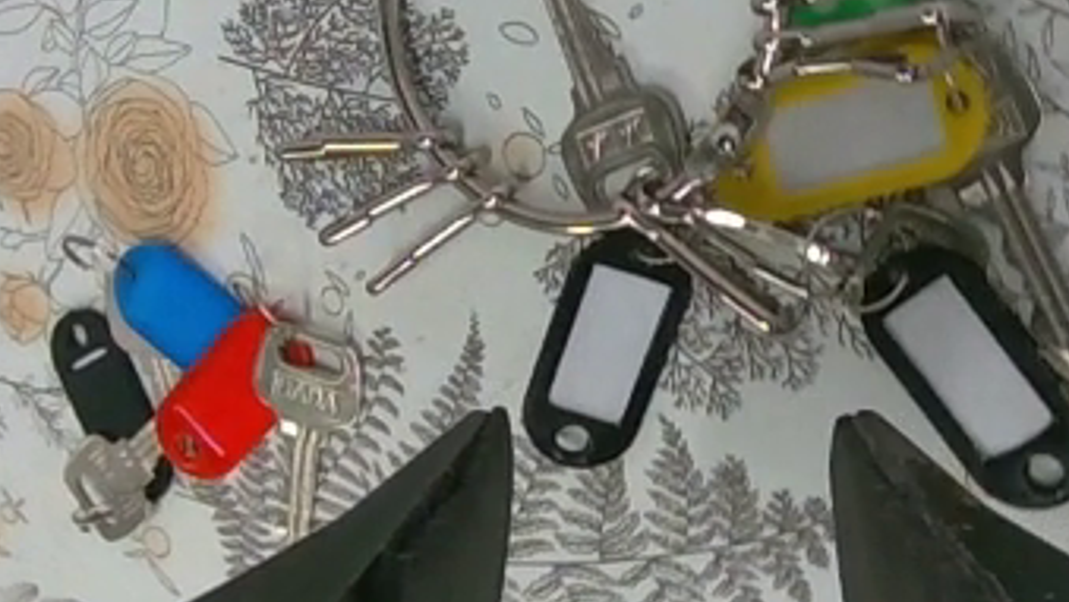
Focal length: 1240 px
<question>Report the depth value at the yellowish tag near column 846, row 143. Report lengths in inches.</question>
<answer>8.0 inches.</answer>
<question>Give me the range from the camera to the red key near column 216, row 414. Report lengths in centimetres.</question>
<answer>27.0 centimetres.</answer>
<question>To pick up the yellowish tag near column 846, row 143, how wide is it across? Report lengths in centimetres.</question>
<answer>2.1 centimetres.</answer>
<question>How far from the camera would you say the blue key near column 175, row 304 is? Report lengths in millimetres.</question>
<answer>271 millimetres.</answer>
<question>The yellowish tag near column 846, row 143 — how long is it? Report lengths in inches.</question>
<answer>1.7 inches.</answer>
